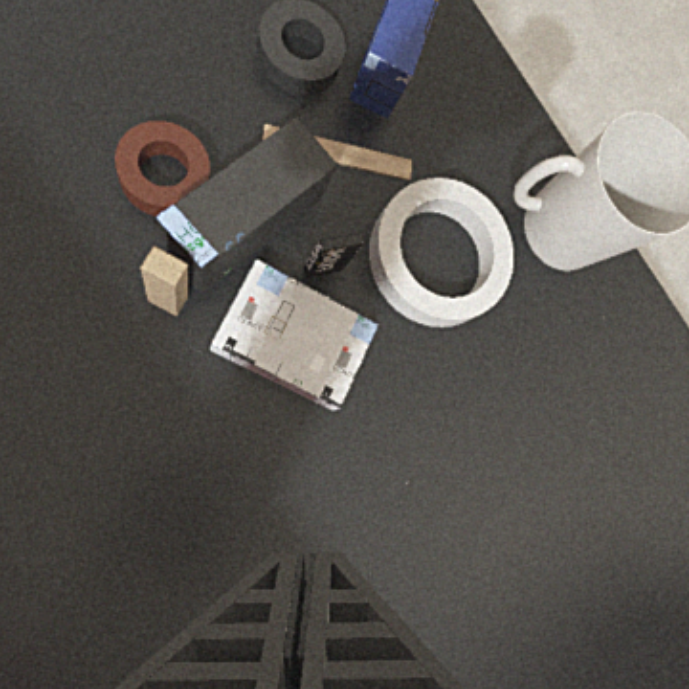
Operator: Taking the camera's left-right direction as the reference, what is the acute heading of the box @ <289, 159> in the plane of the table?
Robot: 43 deg
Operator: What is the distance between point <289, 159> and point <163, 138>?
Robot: 9.0 cm
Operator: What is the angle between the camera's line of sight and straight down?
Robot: 18 deg
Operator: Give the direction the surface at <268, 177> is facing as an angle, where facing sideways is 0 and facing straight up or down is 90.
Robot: 90 deg
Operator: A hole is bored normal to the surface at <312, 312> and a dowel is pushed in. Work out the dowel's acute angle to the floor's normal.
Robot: 0 deg
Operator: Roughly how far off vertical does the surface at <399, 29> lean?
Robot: 90 deg
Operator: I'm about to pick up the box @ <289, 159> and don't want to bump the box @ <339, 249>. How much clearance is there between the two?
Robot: 3.0 cm
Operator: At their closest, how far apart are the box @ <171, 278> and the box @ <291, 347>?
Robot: 2.9 cm
